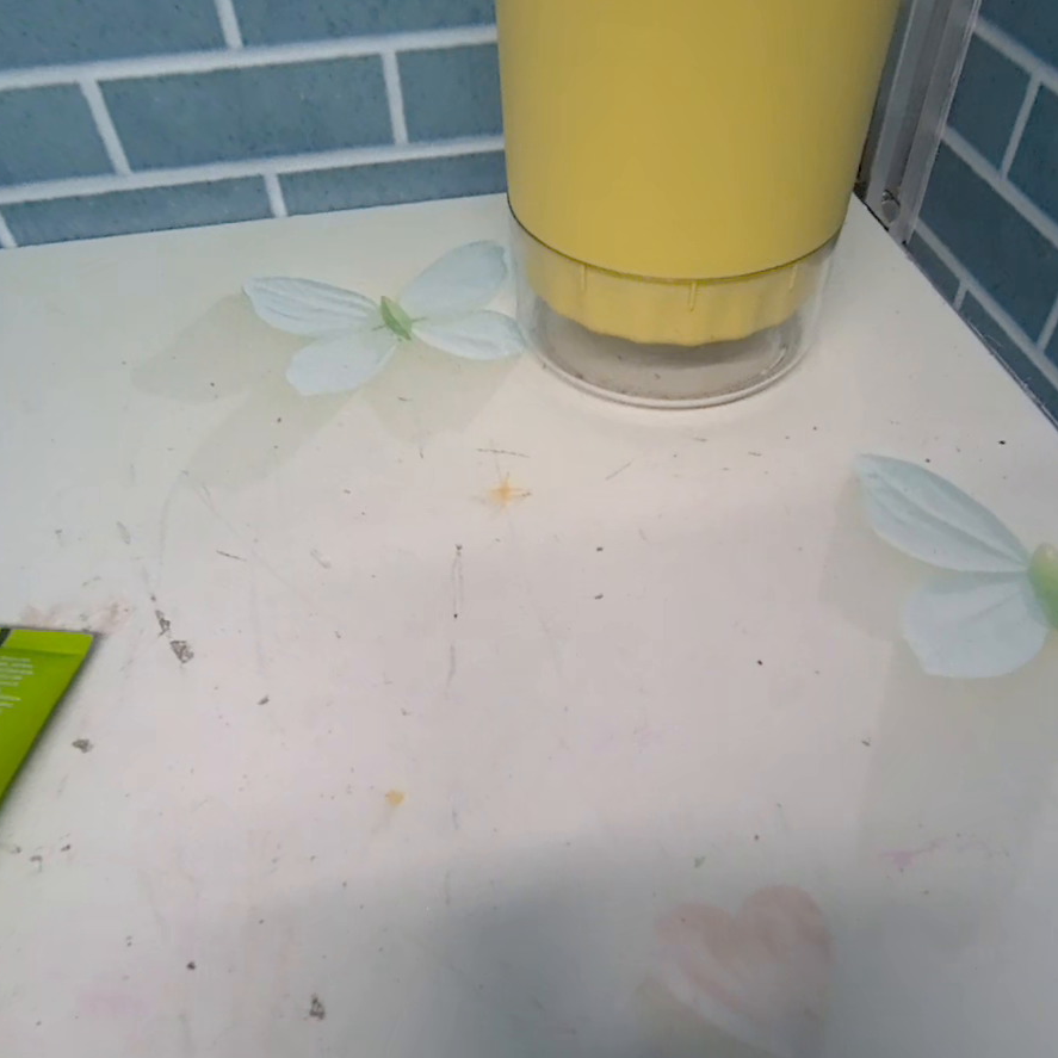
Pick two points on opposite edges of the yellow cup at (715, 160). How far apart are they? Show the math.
Actual span ≈ 10.5 cm
Endpoints: (506, 160), (860, 160)
Span in the image = 860 − 506 = 354 px
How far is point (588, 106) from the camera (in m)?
0.214
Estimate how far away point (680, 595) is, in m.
0.231
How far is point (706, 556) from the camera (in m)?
0.240
